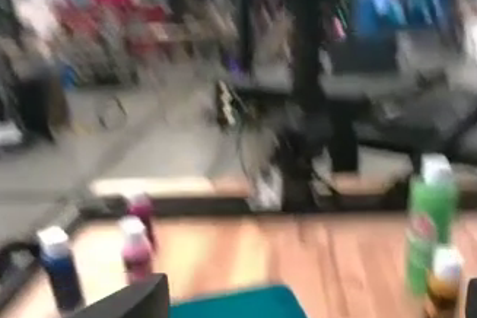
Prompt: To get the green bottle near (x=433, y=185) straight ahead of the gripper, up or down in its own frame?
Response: Down

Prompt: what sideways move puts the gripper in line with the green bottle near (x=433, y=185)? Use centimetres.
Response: 15.5 cm right

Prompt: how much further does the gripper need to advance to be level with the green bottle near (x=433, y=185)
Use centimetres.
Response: Approx. 38.4 cm

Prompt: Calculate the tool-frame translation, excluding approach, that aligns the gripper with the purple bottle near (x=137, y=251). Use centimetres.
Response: 16.2 cm left, 15.8 cm down

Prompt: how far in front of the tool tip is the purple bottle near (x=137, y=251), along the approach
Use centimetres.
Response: Approx. 36.8 cm

